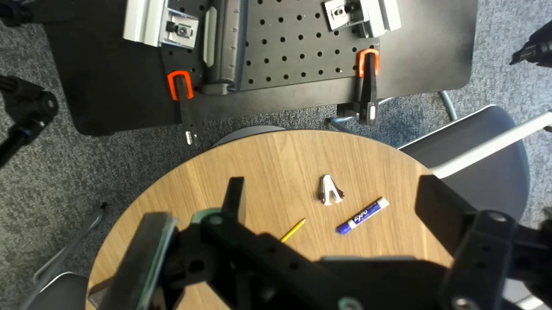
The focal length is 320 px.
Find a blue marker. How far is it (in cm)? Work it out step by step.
Location: (371, 210)
Endpoints: (338, 232), (386, 200)
Size in pixels = √((386 - 338)² + (232 - 200)²) = 58 px
Real size ≈ 12.8 cm
Distance = focal length · real size / size in pixels = 320 · 12.8 / 58 = 70.6 cm
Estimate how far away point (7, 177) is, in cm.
127.1
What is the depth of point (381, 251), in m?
0.744
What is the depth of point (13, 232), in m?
1.356
